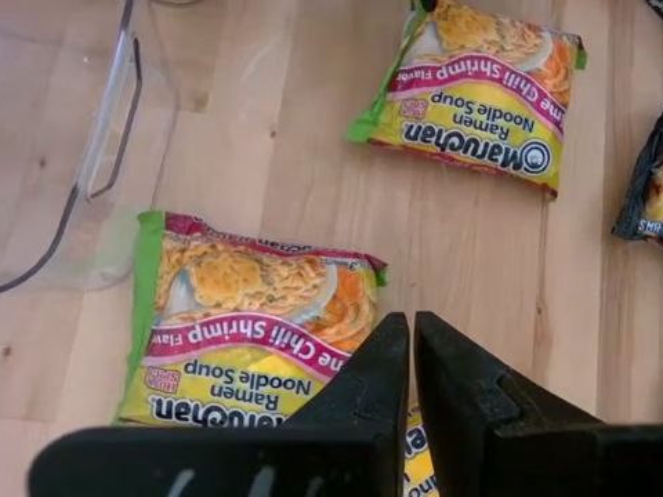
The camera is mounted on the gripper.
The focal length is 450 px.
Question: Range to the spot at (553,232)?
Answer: 29.4 cm, roughly.

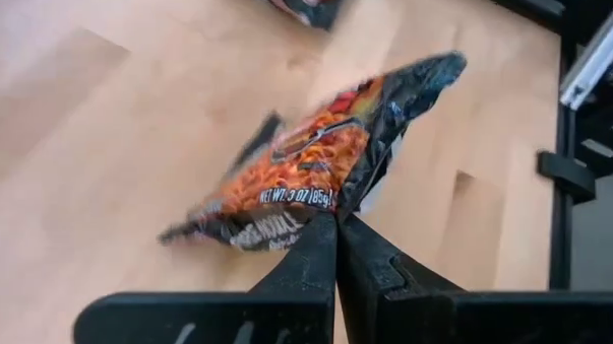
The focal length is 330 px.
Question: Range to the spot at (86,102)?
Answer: 23.2 cm, roughly.

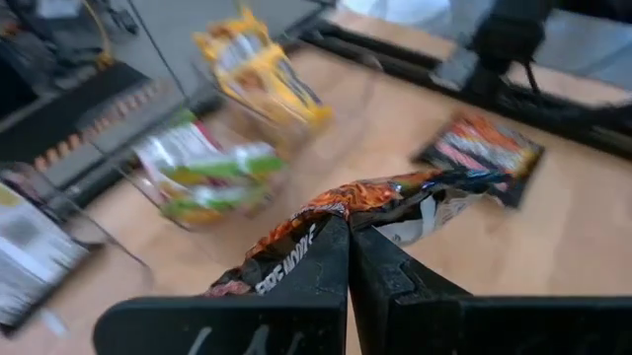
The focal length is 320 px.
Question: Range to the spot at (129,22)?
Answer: 240.5 cm, roughly.

